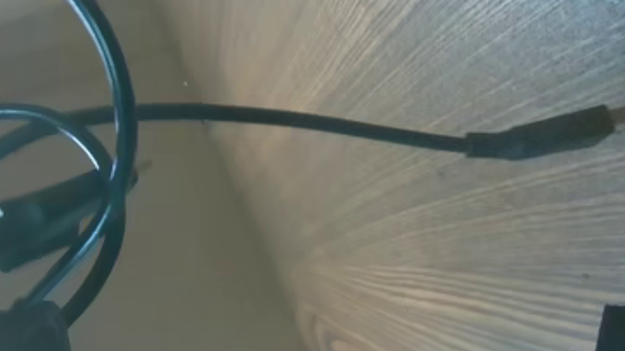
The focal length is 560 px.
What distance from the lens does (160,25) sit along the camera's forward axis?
0.89 meters

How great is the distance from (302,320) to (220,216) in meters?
0.20

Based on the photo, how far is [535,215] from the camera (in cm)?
20.8

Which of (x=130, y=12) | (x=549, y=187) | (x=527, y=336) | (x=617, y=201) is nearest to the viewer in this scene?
(x=617, y=201)

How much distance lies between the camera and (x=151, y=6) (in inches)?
34.67

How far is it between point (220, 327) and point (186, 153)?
0.27 m

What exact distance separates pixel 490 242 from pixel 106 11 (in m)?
0.81

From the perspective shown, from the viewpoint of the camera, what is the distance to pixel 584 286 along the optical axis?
0.20 metres

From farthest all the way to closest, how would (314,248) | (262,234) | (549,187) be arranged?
1. (262,234)
2. (314,248)
3. (549,187)

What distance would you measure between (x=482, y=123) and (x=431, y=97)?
1.25 inches

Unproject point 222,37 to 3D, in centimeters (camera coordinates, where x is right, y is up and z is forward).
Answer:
(-8.6, 13.5, 53.9)

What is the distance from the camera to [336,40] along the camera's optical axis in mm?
303

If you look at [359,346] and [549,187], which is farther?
[359,346]

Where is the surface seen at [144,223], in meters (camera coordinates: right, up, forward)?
(-0.247, -0.070, 0.853)

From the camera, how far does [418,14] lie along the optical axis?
0.22m

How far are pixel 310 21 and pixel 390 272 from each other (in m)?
0.18

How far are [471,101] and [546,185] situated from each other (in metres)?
0.04

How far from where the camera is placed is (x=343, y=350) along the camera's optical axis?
0.64 m

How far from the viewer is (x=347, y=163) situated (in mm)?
371

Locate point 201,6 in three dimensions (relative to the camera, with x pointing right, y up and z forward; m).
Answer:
(-0.113, 0.174, 0.568)

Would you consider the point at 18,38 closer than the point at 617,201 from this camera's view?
No

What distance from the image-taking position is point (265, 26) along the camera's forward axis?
0.41 metres

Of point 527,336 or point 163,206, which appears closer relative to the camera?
point 527,336
